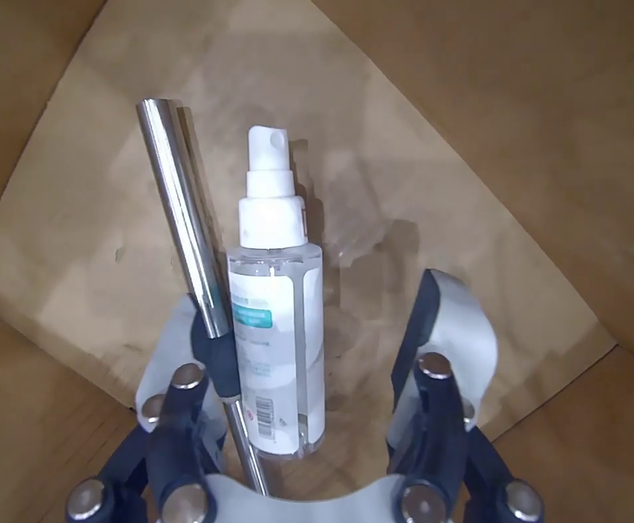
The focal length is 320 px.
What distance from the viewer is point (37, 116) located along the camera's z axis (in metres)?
0.138

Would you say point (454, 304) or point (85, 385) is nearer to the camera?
point (454, 304)

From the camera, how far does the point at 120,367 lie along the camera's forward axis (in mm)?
180

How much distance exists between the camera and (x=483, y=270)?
15.5 cm

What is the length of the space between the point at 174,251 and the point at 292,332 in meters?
0.075

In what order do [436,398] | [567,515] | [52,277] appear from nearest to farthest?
[436,398]
[567,515]
[52,277]

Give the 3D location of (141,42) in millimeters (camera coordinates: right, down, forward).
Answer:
(-73, -90, 132)

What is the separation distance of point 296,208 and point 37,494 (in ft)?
0.549

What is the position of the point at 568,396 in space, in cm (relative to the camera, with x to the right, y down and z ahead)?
(13.6, 7.4, 16.6)

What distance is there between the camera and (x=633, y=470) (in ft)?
0.396

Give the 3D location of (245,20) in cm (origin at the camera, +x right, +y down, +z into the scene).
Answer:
(-2.9, -9.6, 12.9)

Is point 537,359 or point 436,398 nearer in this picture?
point 436,398

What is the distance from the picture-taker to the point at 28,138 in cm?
14.2

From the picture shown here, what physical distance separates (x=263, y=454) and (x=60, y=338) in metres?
0.131

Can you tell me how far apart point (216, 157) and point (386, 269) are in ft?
0.310

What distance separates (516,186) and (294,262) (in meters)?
0.090

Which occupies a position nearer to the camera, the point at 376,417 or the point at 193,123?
the point at 193,123

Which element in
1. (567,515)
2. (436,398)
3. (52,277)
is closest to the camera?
(436,398)

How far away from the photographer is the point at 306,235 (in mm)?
140

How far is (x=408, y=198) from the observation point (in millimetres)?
147

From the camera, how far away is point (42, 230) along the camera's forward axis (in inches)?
6.19

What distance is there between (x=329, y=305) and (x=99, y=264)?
11.9cm

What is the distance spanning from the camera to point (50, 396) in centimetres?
16.4
